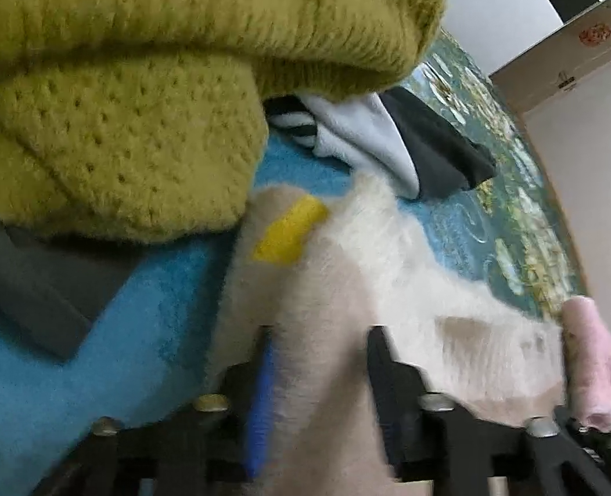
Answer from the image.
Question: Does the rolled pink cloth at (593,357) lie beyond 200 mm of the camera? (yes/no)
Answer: Yes.

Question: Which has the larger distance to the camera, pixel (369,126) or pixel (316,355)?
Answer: Pixel (369,126).

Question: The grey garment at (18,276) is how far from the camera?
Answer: 91 mm.

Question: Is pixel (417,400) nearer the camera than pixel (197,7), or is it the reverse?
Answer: Pixel (417,400).

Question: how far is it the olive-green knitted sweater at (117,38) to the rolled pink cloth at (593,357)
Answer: 683 mm.

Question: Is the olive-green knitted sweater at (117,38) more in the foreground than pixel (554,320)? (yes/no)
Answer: Yes.

